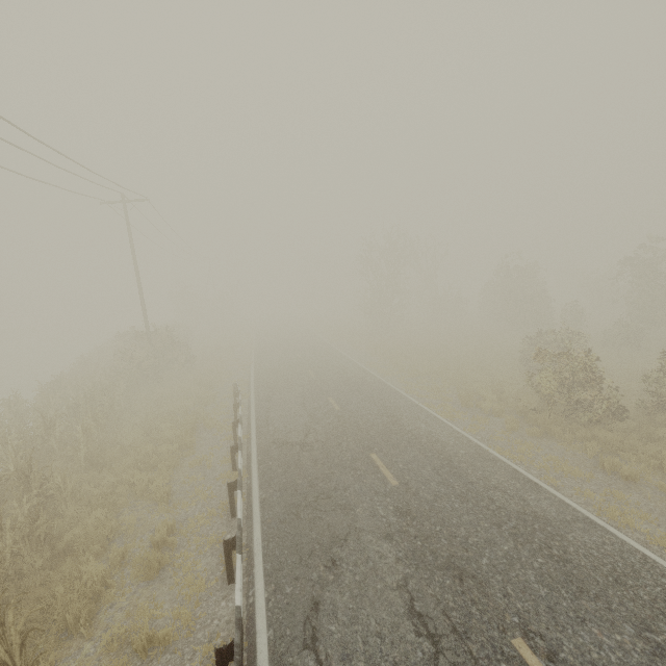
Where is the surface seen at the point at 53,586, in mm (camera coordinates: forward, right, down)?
(6141, -5152, 4673)

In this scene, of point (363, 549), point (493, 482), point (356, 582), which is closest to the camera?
point (356, 582)

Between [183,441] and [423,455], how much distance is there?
8486 mm

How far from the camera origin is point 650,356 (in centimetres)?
1953

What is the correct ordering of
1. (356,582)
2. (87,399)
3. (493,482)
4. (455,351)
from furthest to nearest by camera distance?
(455,351) > (87,399) > (493,482) > (356,582)

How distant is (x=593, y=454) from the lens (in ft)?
33.2

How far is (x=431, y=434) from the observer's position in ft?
38.5

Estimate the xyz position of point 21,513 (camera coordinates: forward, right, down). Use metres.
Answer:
(8.13, -7.61, 4.41)

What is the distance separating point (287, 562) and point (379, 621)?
7.00ft

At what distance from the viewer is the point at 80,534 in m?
7.58

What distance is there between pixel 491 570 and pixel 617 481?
544cm

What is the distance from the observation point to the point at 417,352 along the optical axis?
25391 millimetres

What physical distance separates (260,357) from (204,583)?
21.4 meters

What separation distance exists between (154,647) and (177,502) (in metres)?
4.06

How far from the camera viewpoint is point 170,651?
5.33m

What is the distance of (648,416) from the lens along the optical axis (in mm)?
12109

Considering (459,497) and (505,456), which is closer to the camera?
(459,497)

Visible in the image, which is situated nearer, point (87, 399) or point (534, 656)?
point (534, 656)

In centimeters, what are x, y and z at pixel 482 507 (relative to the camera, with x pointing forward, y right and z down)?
(780, 350, 409)

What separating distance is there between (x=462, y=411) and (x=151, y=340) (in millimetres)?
19893

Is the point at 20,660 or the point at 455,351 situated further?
the point at 455,351

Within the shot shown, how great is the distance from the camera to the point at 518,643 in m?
4.85
